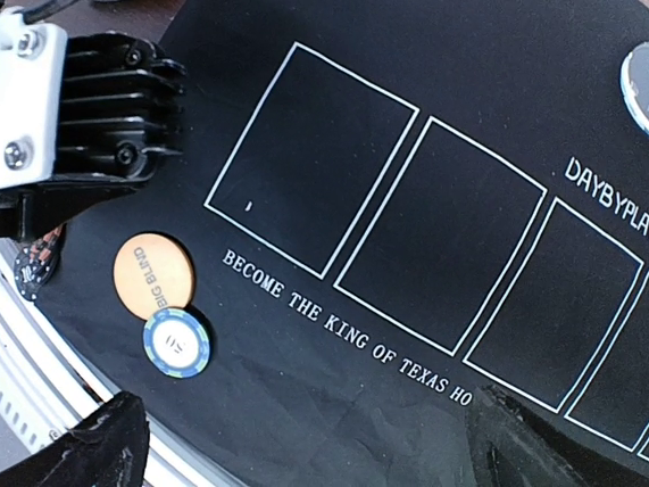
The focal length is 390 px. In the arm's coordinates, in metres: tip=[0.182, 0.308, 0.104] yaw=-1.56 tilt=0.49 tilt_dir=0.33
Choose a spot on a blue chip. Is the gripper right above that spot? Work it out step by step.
Blue chip: pixel (176, 341)
Spot straight below the gripper: (338, 333)
Offset right in the picture ≈ -0.085 m
Offset up in the picture ≈ -0.008 m
Picture right, in the arm's axes = (cos(yaw), sin(yaw)) = (cos(-1.56), sin(-1.56)) = (0.011, -1.000)
Picture up, in the arm's axes = (-sin(yaw), cos(yaw)) = (1.000, 0.011)
Move = offset right * picture right + offset up * picture up = -0.085 * (0.011, -1.000) + (-0.008) * (1.000, 0.011) = (-0.009, 0.085) m
New position = tip + move = (0.182, 0.308) + (-0.009, 0.085) = (0.173, 0.393) m
Distance to move = sqrt((-0.009)^2 + 0.085^2) = 0.085 m
Lined up (within 0.02 m)? 0.085 >= 0.02, so no
